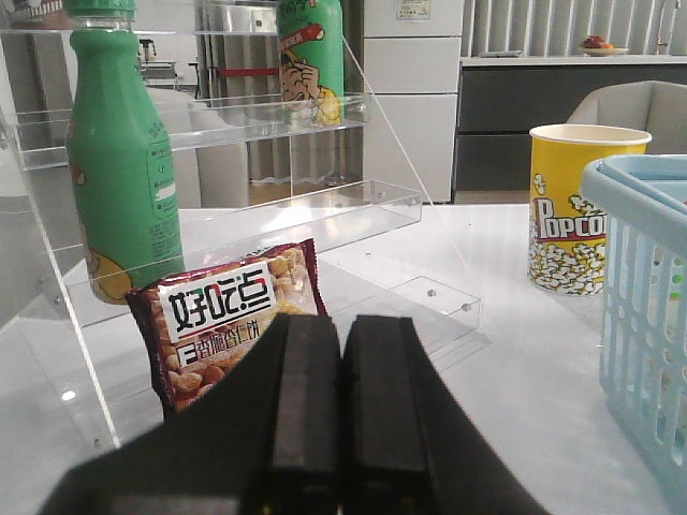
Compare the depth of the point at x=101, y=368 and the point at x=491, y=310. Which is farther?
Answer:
The point at x=491, y=310
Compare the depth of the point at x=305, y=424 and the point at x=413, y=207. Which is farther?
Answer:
The point at x=413, y=207
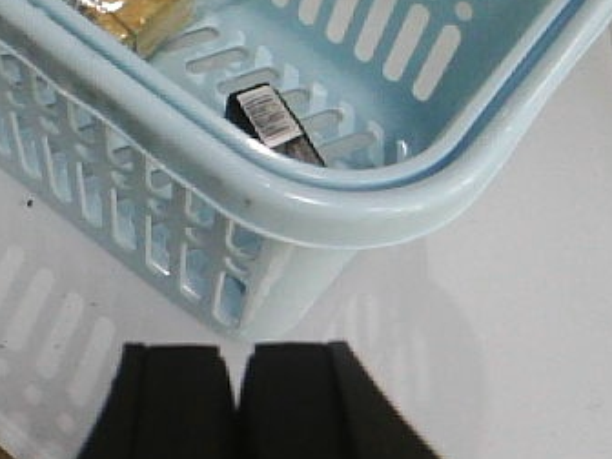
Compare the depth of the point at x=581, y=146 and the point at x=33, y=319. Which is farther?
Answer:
The point at x=581, y=146
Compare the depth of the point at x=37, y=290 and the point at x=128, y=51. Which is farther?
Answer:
The point at x=37, y=290
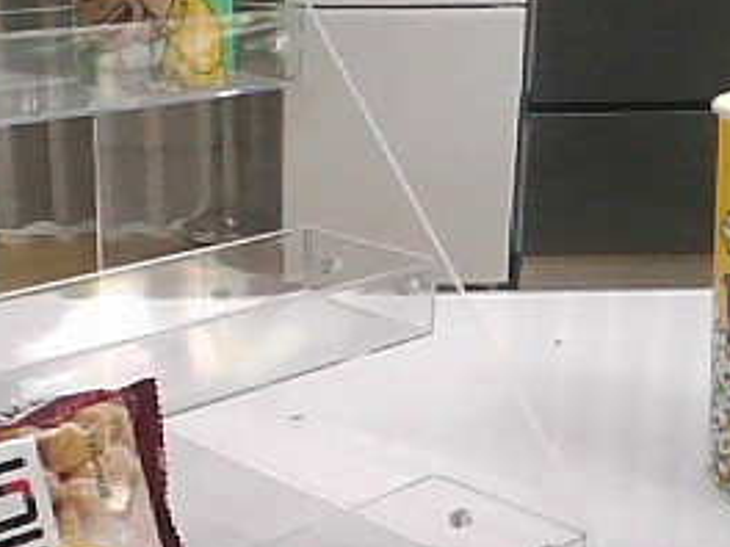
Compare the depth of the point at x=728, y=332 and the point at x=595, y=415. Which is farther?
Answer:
The point at x=595, y=415
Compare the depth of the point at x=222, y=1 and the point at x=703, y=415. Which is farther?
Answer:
The point at x=703, y=415
